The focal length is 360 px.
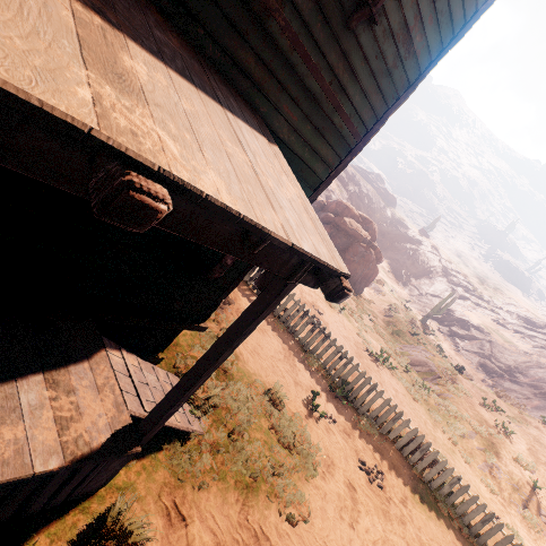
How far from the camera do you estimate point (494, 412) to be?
19134 mm

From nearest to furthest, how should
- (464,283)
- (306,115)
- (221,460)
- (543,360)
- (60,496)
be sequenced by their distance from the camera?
(60,496) < (306,115) < (221,460) < (543,360) < (464,283)

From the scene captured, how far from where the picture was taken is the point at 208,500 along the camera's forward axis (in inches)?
198

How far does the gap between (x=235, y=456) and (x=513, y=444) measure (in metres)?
16.1

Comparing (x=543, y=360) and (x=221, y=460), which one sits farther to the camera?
(x=543, y=360)

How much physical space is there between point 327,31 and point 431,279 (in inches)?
2142

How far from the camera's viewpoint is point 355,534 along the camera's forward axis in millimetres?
6620

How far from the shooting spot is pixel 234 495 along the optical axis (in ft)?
17.7

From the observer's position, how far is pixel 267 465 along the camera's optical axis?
6.25m

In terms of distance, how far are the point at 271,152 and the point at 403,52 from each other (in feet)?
9.23

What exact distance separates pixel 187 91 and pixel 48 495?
3710 mm

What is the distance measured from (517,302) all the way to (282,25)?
65.9 meters

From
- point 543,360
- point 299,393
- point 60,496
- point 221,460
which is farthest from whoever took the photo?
point 543,360

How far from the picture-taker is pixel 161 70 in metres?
2.01

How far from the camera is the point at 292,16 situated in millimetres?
3518

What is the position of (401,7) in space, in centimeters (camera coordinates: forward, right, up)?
(410, 153, 315)

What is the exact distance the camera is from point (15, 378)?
3.46m

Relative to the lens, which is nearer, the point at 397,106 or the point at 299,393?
the point at 397,106

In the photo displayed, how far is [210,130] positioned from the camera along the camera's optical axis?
2.12 meters

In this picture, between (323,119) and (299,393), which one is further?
(299,393)

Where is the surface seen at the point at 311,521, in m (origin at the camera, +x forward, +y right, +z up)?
(6.03, 0.65, -4.05)

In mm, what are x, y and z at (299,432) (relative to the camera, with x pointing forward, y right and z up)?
(7644, 566, -3305)

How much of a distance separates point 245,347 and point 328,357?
3402mm
